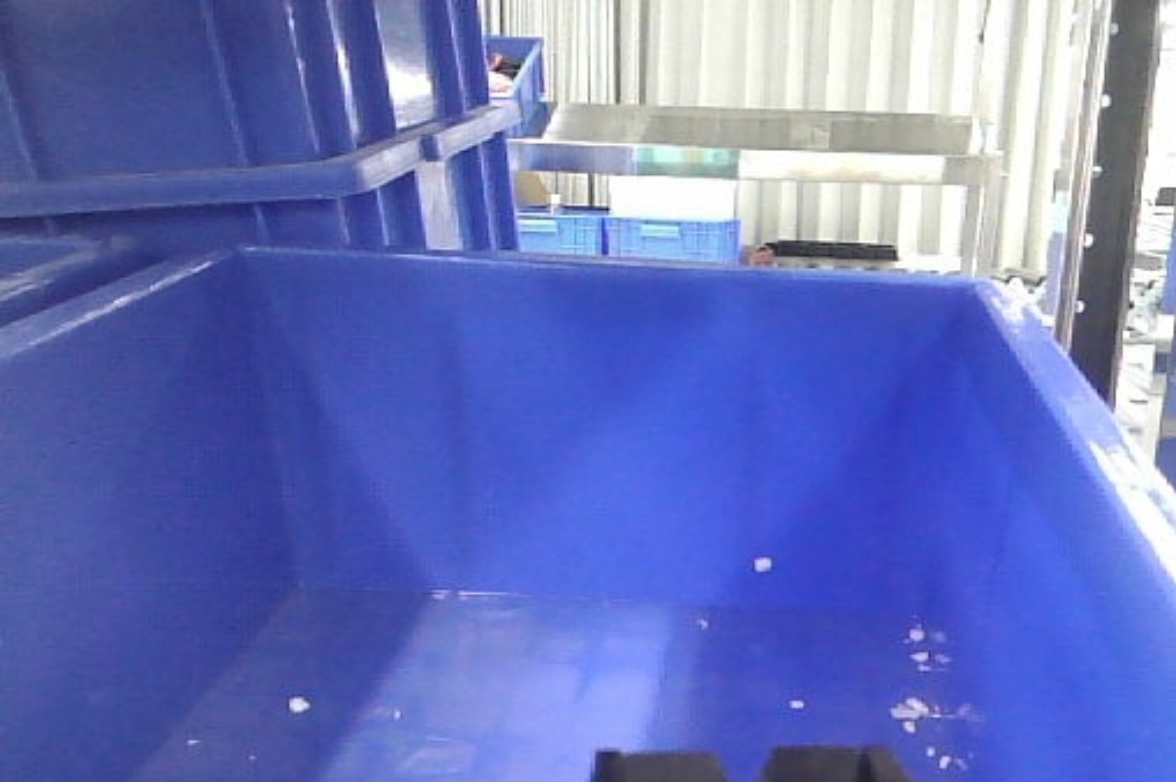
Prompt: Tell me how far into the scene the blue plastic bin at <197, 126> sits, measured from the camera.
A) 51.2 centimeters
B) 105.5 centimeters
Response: A) 51.2 centimeters

